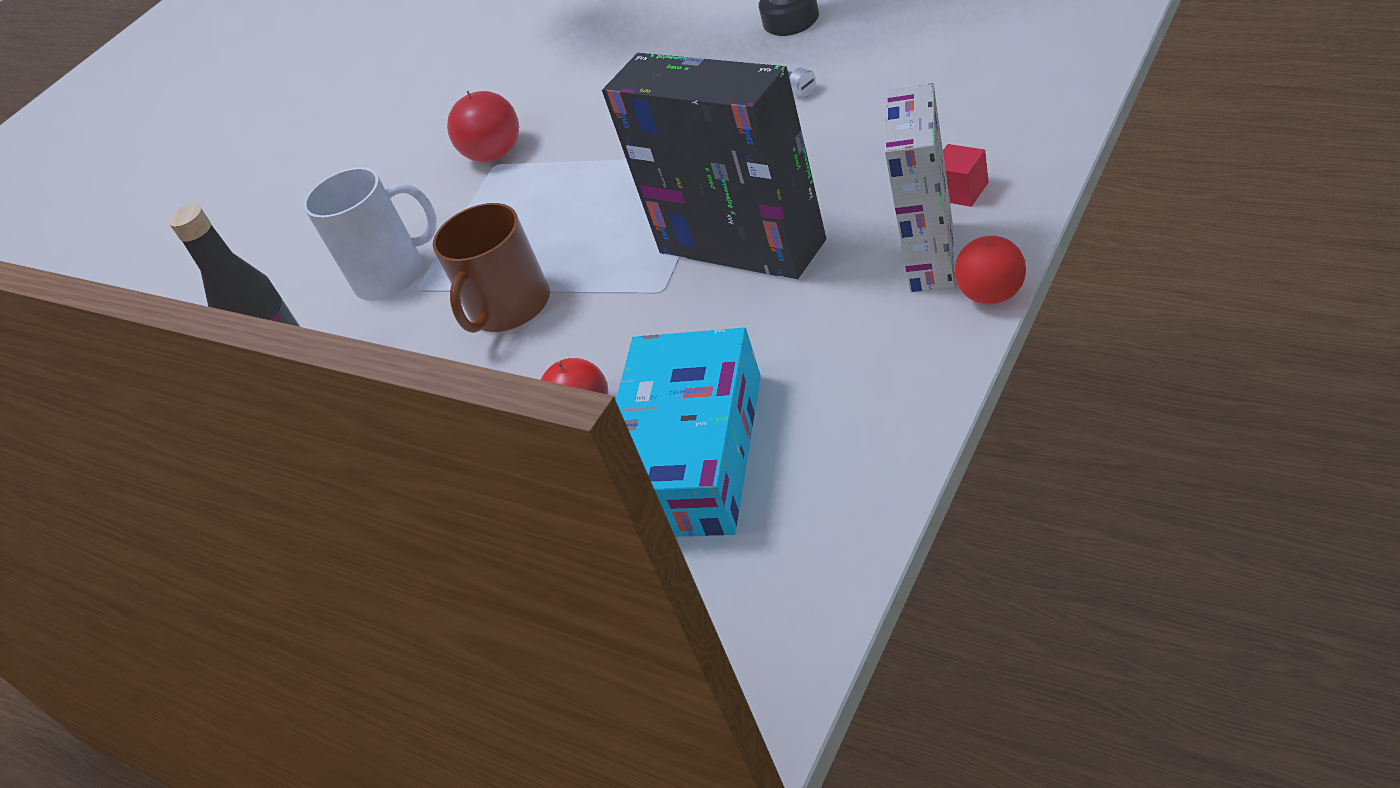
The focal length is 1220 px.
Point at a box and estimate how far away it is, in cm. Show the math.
Position in the image: (718, 161)
Edge pixels: (689, 57), (738, 268)
Apparent size = √((738 - 689)² + (268 - 57)²) = 217 px
Physical size ≈ 20.4 cm
Depth = focal length · physical size / apparent size = 1220 · 20.4 / 217 = 114.7 cm
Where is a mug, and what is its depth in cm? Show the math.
Position in the image: (368, 231)
Edge pixels: (346, 170), (413, 282)
Apparent size = √((413 - 346)² + (282 - 170)²) = 131 px
Physical size ≈ 13.5 cm
Depth = focal length · physical size / apparent size = 1220 · 13.5 / 131 = 125.7 cm
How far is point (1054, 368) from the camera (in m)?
2.23
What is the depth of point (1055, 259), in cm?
110.1
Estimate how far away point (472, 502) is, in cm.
59.9
